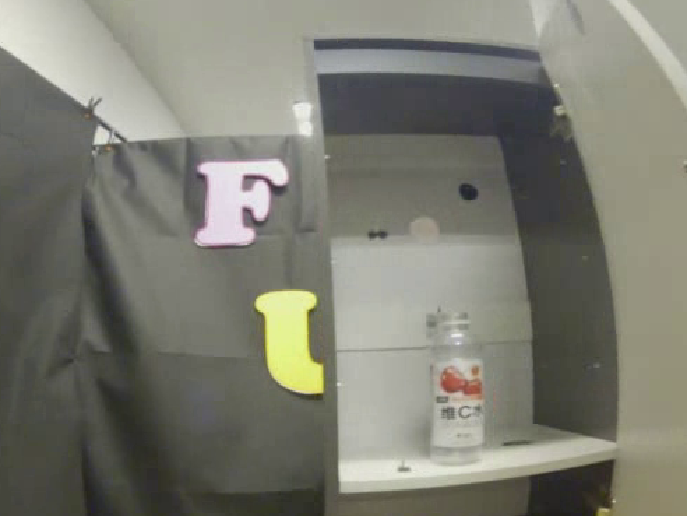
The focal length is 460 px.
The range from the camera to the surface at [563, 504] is 56.1cm.
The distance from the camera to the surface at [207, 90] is 316.6cm.
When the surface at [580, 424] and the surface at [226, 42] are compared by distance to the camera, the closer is the surface at [580, 424].
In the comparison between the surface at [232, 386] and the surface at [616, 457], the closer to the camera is the surface at [616, 457].
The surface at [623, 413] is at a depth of 45.5cm.
